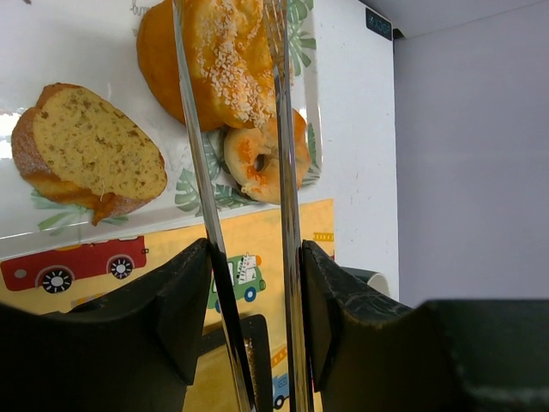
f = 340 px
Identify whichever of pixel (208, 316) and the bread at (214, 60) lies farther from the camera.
Pixel (208, 316).
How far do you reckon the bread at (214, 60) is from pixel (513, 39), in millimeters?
Roughly 615 millimeters.
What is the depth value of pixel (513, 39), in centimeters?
Roughly 58.7 centimeters.
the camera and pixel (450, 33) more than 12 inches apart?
Yes.
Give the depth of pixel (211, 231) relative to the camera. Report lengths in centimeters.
Roughly 14.3 centimeters.
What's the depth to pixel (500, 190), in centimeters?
Roughly 63.3 centimeters.
